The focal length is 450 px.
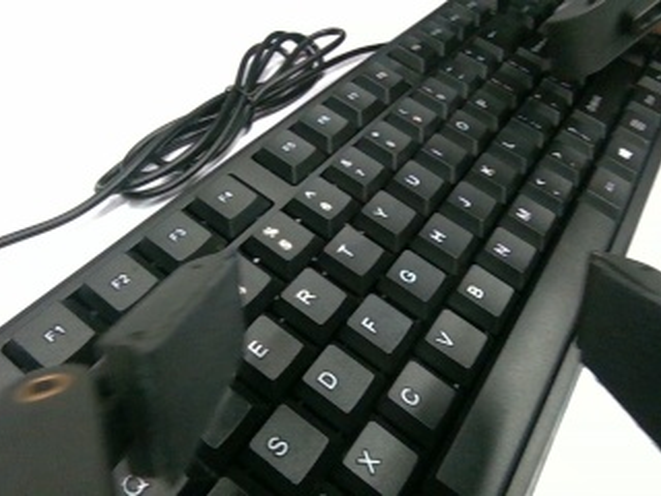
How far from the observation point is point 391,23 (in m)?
0.245

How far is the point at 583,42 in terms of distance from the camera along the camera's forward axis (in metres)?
0.169

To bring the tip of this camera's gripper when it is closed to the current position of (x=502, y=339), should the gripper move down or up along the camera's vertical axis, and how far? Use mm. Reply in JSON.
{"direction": "down", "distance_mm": 19}

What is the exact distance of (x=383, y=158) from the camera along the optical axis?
0.160m

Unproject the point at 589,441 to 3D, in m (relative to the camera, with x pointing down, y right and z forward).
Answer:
(0.057, 0.076, 0.125)

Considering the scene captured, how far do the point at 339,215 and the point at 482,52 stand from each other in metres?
0.120

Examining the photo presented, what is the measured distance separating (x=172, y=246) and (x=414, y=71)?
12.6cm

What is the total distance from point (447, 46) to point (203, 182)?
131mm

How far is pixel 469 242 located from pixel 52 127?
6.45 inches

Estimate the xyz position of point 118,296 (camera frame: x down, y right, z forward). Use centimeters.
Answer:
(1.2, -5.4, 12.0)

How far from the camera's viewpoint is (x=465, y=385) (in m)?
0.118

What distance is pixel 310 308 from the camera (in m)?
0.123

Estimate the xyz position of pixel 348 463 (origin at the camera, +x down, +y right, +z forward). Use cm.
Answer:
(4.9, 0.4, 10.2)

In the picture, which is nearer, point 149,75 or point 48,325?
point 48,325

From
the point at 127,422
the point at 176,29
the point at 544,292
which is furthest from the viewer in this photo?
the point at 176,29

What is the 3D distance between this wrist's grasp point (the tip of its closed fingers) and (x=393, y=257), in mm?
27

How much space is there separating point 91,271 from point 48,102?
0.104m

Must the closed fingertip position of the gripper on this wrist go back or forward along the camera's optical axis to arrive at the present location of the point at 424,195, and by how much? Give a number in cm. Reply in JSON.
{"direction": "forward", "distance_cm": 3.7}

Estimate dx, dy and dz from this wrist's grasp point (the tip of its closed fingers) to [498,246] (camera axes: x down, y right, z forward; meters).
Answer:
(-0.008, 0.034, 0.028)

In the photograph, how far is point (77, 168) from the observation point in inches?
6.77

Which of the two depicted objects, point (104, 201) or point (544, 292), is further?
point (104, 201)

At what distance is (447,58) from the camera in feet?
0.665

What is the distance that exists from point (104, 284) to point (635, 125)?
211mm

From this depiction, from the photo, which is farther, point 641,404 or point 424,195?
point 424,195

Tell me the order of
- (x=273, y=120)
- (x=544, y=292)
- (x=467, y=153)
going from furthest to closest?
(x=273, y=120), (x=467, y=153), (x=544, y=292)

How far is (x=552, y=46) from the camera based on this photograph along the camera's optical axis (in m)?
0.175

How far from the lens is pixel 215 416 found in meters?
0.106
